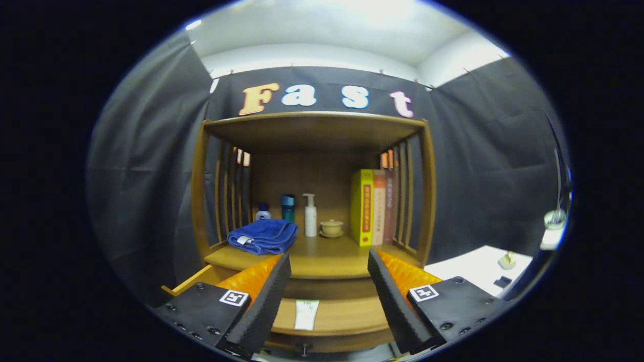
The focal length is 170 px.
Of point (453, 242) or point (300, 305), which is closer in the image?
point (300, 305)

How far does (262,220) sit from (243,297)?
539mm

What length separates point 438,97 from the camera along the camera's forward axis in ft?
4.438

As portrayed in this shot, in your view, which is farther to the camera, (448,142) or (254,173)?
(448,142)

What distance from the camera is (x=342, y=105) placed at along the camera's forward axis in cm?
127.7

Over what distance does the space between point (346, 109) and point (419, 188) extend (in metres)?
0.909

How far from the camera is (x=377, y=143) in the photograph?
593 millimetres

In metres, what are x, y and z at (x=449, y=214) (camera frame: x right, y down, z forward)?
(1.122, 0.326, 1.135)

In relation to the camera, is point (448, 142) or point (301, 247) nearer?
point (301, 247)

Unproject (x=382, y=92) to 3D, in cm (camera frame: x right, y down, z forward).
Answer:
(59.0, -102.1, 137.7)

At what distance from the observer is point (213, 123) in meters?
0.372

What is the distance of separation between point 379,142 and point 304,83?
118.6 cm

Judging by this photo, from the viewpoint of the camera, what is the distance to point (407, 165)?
476mm

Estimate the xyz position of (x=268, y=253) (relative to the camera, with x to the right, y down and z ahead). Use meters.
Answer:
(-0.160, 0.244, 0.438)

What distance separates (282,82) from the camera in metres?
1.275

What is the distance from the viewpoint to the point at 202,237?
34.3 centimetres

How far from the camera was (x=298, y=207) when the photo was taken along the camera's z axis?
28.95 inches

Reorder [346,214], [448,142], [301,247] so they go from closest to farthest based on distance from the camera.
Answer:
[301,247]
[346,214]
[448,142]

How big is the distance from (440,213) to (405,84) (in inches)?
64.97

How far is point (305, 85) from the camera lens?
1.290m

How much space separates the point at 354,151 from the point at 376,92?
1.132 metres

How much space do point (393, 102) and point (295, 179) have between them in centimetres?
133.3

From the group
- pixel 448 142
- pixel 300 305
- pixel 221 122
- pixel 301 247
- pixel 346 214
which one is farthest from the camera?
pixel 448 142
